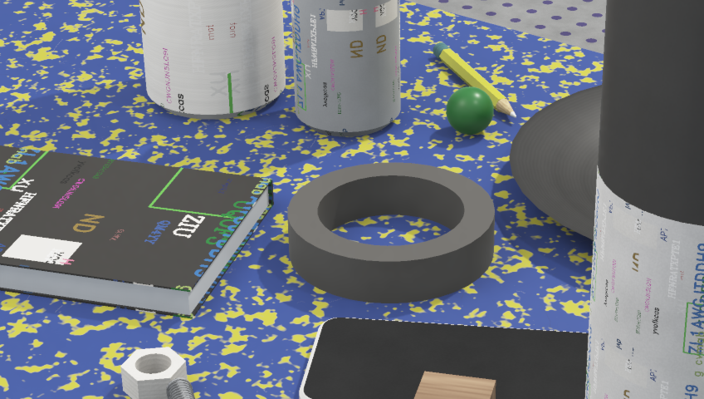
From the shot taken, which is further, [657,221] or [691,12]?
[657,221]

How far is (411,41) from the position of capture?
3.738ft

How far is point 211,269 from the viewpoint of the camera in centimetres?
86.3

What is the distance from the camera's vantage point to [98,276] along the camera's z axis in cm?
84.5

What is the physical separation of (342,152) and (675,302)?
408 mm

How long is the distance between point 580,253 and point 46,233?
0.276 m

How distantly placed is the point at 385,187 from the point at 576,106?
14.9cm

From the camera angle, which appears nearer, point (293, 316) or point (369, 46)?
point (293, 316)

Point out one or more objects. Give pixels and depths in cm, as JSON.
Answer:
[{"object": "pencil", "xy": [471, 77], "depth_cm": 106.6}]

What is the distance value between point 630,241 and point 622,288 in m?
0.021

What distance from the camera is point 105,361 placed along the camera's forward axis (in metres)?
0.808

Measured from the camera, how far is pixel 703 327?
0.613 metres

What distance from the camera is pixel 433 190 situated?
2.995ft

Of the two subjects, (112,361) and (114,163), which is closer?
(112,361)

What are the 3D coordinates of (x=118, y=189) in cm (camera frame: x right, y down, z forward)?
(-12.6, -0.5, 92.6)

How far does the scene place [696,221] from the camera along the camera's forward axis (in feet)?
1.952

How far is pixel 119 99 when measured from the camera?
106.8 cm

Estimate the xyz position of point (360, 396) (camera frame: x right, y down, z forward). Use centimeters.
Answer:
(0.4, 8.8, 76.4)
